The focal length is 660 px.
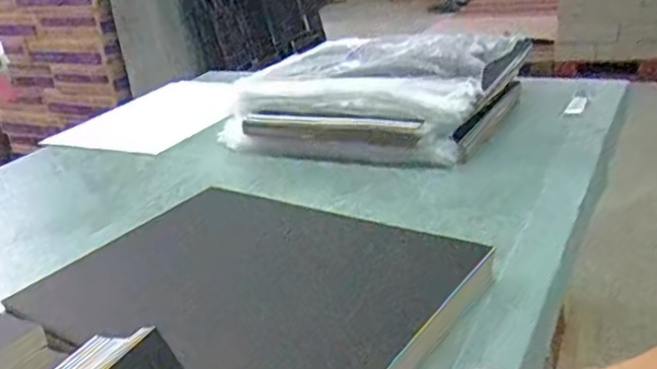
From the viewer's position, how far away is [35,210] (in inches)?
50.42

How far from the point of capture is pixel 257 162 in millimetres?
1371

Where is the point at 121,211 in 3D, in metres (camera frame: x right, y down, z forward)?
(-0.374, 0.049, 1.192)

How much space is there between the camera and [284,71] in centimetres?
144.7

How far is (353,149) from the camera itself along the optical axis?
124.4 centimetres

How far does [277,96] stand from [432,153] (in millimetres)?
356

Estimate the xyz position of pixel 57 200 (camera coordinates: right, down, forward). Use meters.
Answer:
(-0.532, 0.032, 1.295)

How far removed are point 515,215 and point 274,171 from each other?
578 millimetres

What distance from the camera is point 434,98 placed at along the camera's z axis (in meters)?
1.13

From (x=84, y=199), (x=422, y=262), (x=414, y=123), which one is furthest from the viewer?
(x=84, y=199)

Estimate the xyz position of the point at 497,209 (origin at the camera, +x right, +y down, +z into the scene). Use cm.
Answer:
(25.8, 3.8, 100.7)

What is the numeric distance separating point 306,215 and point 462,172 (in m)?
0.31

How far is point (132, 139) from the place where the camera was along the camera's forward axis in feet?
4.88

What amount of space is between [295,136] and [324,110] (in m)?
0.09

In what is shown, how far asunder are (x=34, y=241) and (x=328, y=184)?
1.800 ft

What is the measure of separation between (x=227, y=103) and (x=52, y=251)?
1.530 ft

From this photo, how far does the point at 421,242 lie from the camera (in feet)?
2.92

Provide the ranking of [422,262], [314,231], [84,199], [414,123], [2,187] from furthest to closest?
1. [2,187]
2. [84,199]
3. [414,123]
4. [314,231]
5. [422,262]

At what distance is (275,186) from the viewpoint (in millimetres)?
1379

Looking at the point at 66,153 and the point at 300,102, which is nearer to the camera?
the point at 300,102

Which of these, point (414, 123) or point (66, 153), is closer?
point (414, 123)

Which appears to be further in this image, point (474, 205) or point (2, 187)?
point (2, 187)

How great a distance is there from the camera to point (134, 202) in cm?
121.3
